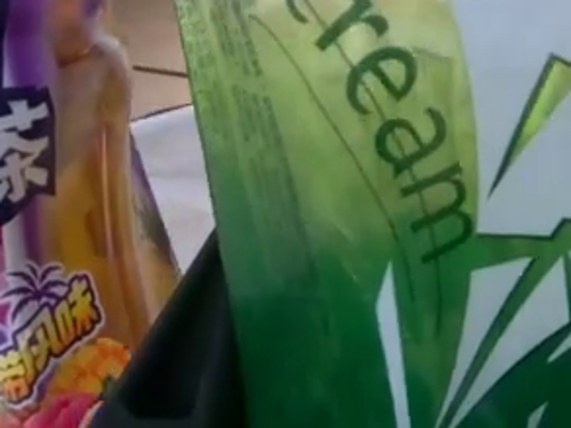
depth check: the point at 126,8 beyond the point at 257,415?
Yes.

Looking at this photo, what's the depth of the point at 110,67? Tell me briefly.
About 15 centimeters.

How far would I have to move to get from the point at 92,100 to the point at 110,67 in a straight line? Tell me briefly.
About 1 centimeter, straight-line.

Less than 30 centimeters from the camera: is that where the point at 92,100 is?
Yes.

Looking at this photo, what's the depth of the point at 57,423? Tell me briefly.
About 16 centimeters from the camera.

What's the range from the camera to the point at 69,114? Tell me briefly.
Approximately 14 centimeters.

